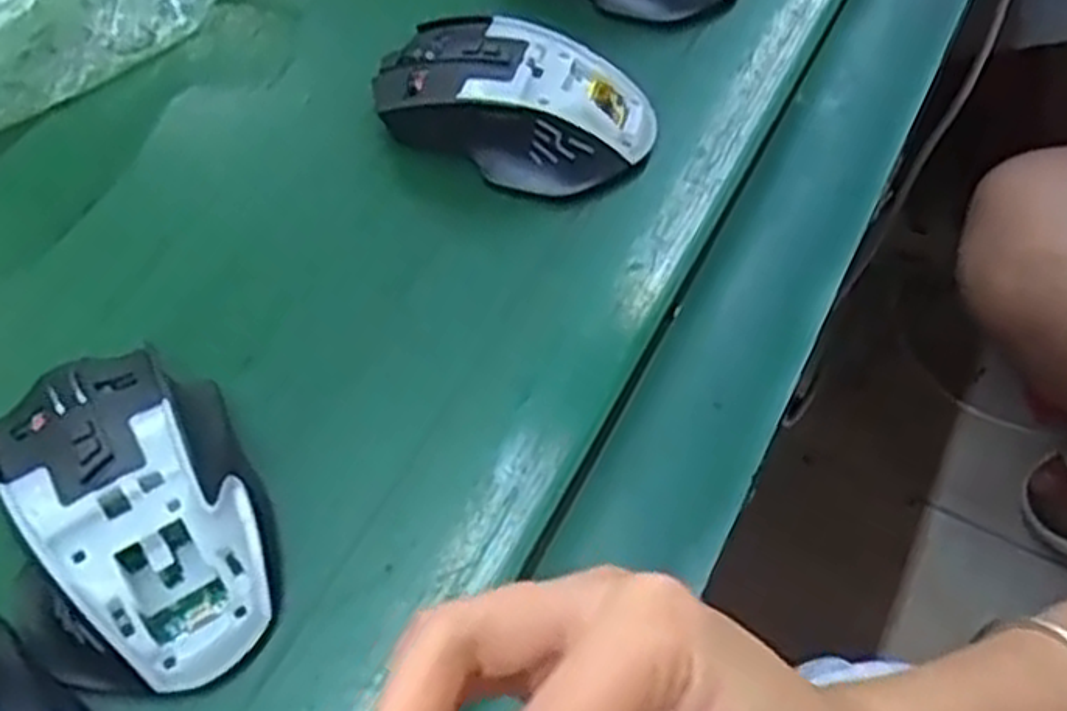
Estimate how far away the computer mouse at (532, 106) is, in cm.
43.0
